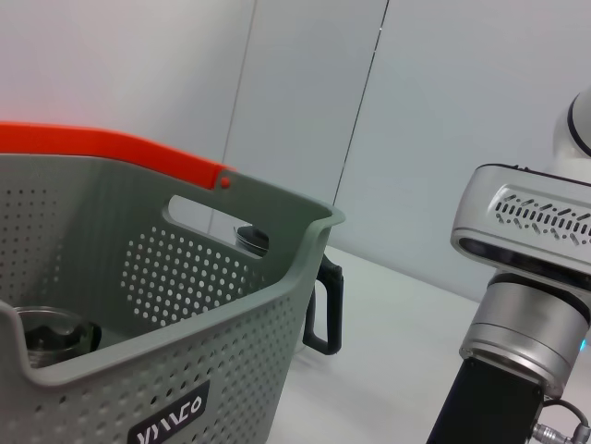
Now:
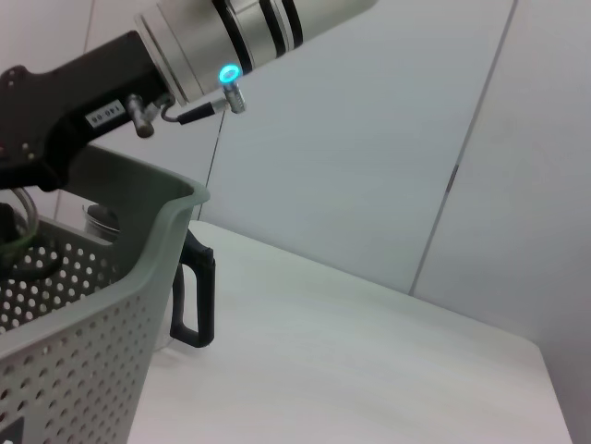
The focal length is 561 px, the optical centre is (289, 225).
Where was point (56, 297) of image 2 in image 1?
[216, 300]
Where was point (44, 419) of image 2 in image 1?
[222, 385]
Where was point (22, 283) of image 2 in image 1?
[190, 288]
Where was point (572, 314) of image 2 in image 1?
out of view
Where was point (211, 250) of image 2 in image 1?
[339, 267]
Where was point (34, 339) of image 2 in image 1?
[224, 317]
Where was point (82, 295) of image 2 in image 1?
[237, 299]
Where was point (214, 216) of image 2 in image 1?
[338, 240]
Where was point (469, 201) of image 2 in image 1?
out of view
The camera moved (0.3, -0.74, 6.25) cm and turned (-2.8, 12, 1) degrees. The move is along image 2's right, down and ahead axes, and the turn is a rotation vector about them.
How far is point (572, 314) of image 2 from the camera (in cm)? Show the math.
Same point in image 1: out of view, so can't triangulate
Depth ≈ 85.5 cm
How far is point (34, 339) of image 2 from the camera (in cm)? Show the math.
Same point in image 1: (224, 317)
Lens distortion: small
With the camera's turn undone = (224, 317) rotated by (2.8, -12, -1) degrees = (102, 295)
Shift in x = 102 − 34 = 68 px
Pixels from centre = 102 − 289 = -187 px
Depth = (focal length × move right − pixels from centre × move ahead) / shift = (561 × 0.3 − (-187) × 6.25) / 68 = (168.3 − (-1168.75)) / 68 = 1337.05 / 68 = 19.7 cm
